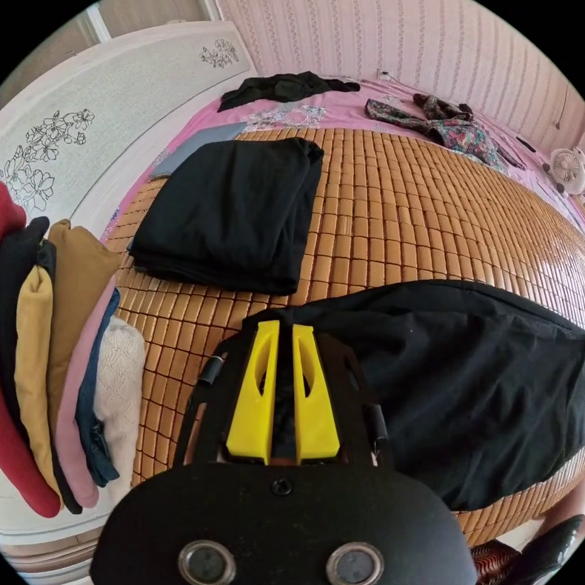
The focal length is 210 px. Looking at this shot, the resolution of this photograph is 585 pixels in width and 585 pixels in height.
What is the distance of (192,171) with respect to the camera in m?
0.264

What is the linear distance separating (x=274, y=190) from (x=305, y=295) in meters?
0.133

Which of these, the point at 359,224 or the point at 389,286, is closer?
the point at 389,286

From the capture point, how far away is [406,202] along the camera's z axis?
1.008 ft

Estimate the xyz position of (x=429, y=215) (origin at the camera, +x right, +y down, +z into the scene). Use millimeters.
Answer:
(224, -134, 290)

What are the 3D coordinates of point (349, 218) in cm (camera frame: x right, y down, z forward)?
(8.5, -11.3, 30.1)

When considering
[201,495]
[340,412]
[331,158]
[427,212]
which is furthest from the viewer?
[331,158]

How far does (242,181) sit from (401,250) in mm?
233

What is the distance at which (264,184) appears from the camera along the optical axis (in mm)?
244

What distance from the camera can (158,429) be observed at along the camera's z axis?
197 mm

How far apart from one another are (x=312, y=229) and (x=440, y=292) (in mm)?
195

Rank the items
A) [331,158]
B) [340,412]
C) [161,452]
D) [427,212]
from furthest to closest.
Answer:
[331,158] > [427,212] > [161,452] > [340,412]

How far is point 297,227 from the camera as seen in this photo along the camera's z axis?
25.8cm

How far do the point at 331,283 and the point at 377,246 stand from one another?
8.9cm

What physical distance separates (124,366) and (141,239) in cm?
15.5

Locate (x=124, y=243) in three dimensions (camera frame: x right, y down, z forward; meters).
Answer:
(-0.358, -0.119, 0.358)

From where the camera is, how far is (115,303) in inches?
8.69

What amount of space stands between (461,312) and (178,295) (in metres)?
0.389

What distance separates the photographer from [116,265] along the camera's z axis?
0.146 metres

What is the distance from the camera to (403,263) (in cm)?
25.8

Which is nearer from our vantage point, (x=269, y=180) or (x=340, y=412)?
(x=340, y=412)

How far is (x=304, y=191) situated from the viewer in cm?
26.6

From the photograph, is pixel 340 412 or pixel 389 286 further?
pixel 389 286
